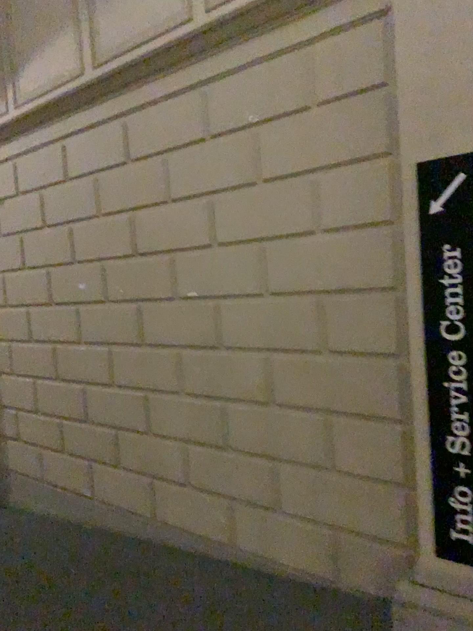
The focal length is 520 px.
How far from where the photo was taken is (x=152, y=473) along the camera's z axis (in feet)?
10.9

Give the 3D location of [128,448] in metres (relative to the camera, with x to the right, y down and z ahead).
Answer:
(-0.71, 0.93, 3.46)

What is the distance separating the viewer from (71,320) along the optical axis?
3756 millimetres

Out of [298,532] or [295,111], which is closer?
[295,111]

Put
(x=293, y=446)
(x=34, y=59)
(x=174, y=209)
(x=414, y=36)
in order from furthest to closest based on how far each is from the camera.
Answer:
(x=34, y=59), (x=174, y=209), (x=293, y=446), (x=414, y=36)

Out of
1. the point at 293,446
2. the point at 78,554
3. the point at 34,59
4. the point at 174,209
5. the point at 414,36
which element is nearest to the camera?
the point at 414,36

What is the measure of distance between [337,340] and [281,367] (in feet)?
1.16

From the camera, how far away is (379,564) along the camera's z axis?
2348 millimetres

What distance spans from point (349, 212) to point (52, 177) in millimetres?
2396

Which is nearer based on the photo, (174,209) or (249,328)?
(249,328)

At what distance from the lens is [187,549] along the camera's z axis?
10.3 feet

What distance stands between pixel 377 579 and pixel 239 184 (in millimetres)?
1984

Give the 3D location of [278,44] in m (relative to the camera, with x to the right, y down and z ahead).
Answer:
(0.20, -1.25, 2.49)

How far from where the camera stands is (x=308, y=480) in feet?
8.41

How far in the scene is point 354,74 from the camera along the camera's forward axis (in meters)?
2.25

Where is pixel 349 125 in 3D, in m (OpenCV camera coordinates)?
(0.50, -0.80, 2.28)

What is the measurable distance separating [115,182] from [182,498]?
2.00 meters

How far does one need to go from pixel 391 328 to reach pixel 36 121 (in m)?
3.03

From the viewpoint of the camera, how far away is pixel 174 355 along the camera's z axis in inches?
122

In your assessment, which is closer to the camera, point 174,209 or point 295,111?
point 295,111

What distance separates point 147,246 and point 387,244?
151 cm

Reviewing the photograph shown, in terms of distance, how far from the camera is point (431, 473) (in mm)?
2008

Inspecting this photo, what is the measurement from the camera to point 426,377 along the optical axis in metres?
2.00
